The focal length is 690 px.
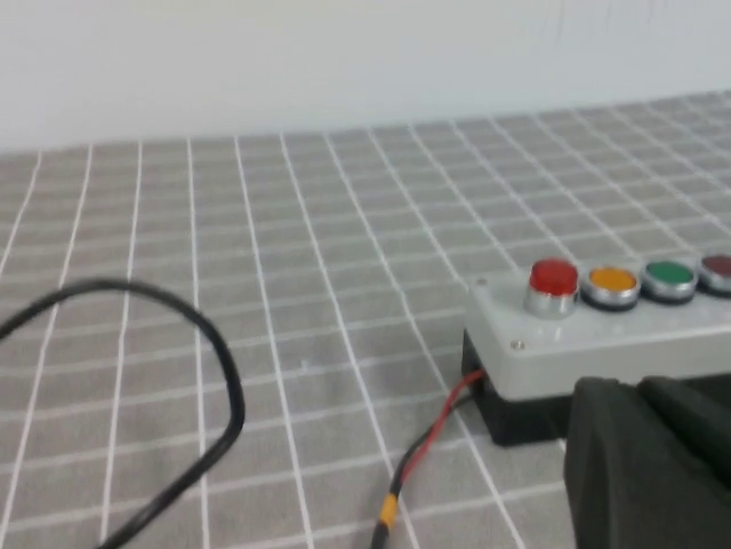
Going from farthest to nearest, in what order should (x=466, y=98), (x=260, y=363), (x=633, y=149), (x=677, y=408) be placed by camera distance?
(x=466, y=98) > (x=633, y=149) > (x=260, y=363) > (x=677, y=408)

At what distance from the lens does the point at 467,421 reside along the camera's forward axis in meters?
0.40

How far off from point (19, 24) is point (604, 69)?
62.3 cm

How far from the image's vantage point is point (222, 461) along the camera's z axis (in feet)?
1.24

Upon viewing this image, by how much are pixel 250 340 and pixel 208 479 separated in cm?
11.8

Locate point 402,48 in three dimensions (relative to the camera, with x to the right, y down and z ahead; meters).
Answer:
(0.048, -0.251, 0.745)

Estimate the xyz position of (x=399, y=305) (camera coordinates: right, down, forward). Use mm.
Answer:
(30, 16, 494)

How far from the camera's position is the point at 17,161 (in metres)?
0.71

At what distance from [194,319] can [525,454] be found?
0.19m

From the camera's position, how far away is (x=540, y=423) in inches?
14.72

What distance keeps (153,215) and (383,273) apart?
22.5cm

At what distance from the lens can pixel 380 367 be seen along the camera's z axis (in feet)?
1.44

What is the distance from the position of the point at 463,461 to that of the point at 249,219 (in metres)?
0.32

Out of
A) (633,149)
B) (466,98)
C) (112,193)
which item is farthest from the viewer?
(466,98)

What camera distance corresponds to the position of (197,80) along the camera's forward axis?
723 mm

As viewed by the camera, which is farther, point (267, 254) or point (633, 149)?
point (633, 149)

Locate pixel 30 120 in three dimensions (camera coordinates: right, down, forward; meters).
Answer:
(-0.334, -0.166, 0.713)

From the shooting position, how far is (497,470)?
367mm

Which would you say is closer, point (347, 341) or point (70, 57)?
point (347, 341)

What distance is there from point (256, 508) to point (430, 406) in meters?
0.12

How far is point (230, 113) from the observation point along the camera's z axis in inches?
29.47

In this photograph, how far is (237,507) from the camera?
352 mm

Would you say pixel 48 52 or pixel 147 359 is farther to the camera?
pixel 48 52
